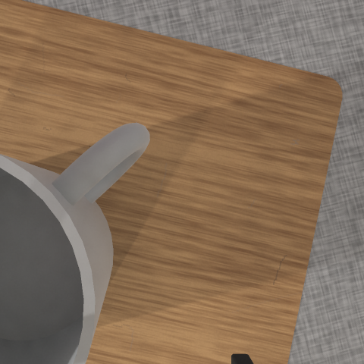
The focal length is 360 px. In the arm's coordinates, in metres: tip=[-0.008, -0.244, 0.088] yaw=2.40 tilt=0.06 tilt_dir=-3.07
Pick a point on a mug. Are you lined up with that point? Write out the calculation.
Mug: at (8, 250)
Spot straight below the gripper: (118, 288)
Gap right in the picture ≈ -0.054 m
Gap up in the picture ≈ 0.019 m
Picture right, in the arm's axes = (cos(yaw), sin(yaw)) = (cos(2.40), sin(2.40)) = (-0.737, 0.675)
Picture up, in the arm's axes = (-sin(yaw), cos(yaw)) = (-0.675, -0.737)
Move = gap right × picture right + gap up × picture up = -0.054 × (-0.737, 0.675) + 0.019 × (-0.675, -0.737) = (0.027, -0.050) m
Target = tip + move = (-0.008, -0.244) + (0.027, -0.050) = (0.019, -0.294) m
Distance to move = √(0.027² + (-0.050)²) = 0.057 m
Lined up (within 0.02 m)? 0.057 ≥ 0.02, so no
